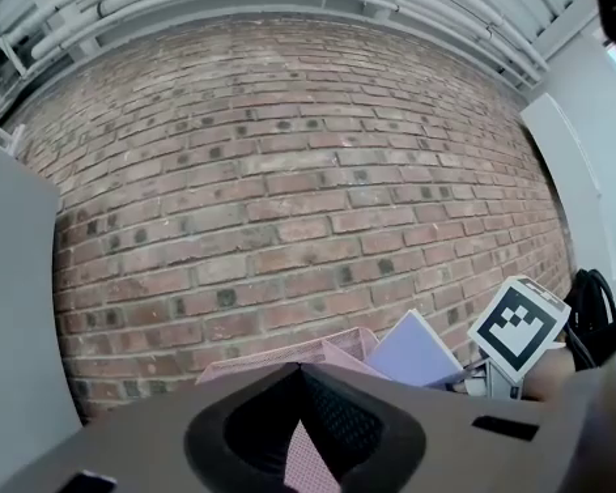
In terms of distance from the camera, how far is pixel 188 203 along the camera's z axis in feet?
1.337

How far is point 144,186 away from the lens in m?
0.399

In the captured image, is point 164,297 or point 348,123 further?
point 348,123

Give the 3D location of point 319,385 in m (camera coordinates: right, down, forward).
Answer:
(0.006, 0.065, 0.080)

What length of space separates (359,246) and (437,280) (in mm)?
241

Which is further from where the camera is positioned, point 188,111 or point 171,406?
point 188,111

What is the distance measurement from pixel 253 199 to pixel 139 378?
49.1cm

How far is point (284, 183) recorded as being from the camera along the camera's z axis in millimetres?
452

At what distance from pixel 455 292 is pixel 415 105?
0.678 metres

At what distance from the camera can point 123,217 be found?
1.229 feet

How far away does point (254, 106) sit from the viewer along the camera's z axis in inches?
19.52

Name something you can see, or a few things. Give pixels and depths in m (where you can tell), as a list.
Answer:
- notebook (419,351)
- pink organizer (264,360): 0.335 m

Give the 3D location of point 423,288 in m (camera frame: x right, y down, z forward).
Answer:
(0.291, 0.102, 0.451)

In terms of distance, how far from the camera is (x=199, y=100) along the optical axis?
1.571 feet

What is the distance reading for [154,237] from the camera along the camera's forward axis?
0.378 m

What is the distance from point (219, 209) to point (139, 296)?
10.40 inches

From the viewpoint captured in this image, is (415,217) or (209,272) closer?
(209,272)

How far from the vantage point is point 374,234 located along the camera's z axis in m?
0.458
